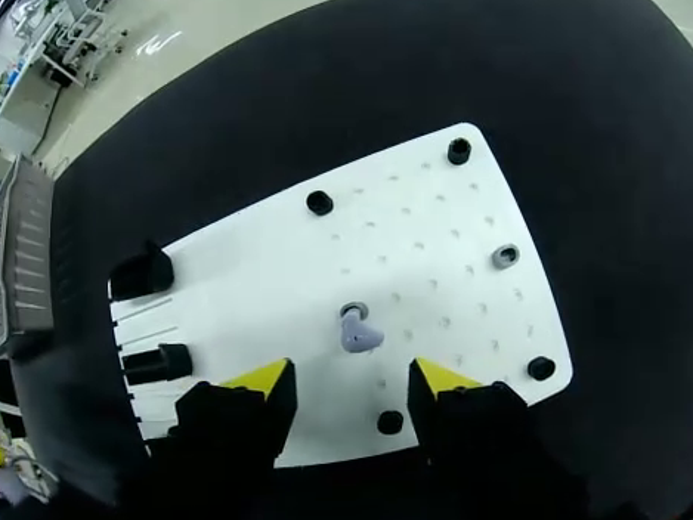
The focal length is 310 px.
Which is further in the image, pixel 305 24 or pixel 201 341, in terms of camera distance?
pixel 305 24

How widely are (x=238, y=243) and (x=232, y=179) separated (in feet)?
0.16

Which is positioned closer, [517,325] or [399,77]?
[517,325]

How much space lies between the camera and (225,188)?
0.20 m

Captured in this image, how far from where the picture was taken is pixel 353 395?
0.500ft

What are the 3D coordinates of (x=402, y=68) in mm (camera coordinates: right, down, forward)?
(37, -130, 182)

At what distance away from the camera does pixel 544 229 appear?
0.14 meters

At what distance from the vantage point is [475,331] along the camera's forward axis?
0.14 m

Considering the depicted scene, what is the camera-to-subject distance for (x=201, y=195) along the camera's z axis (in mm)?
202

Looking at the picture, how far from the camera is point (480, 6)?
0.18 metres

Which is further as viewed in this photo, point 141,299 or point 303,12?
point 303,12

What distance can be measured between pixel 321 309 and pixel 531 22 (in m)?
0.27

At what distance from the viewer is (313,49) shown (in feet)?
0.67

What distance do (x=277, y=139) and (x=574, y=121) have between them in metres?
0.20

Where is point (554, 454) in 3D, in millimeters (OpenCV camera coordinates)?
(116, 112, 122)

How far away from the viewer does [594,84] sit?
14.6 cm

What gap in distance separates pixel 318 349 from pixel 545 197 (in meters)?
0.15
